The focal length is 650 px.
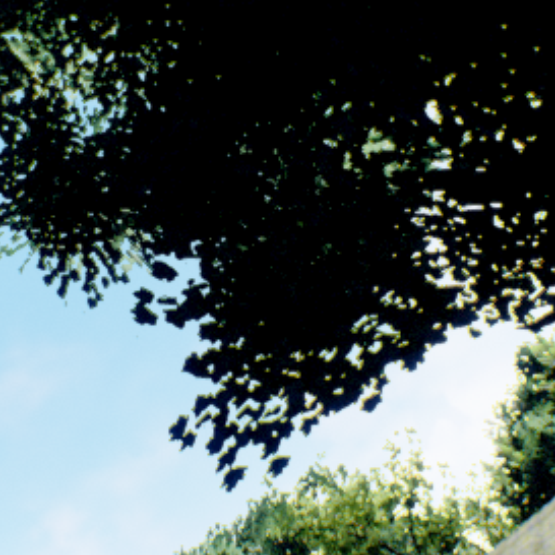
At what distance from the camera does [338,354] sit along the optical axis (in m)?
10.9

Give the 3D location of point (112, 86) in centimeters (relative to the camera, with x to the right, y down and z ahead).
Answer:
(-432, -500, 1601)

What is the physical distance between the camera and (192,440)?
12.8 metres

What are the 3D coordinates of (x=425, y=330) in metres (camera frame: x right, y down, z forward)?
(2.11, 0.70, 10.06)

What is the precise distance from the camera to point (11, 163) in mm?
13027

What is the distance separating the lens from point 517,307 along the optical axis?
40.5 ft

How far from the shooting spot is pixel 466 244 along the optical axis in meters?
12.2

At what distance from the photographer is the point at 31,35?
17.5 m

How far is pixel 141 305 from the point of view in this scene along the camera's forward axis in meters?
13.5

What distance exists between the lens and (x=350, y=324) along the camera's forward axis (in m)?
11.7

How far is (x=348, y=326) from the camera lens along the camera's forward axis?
1241cm
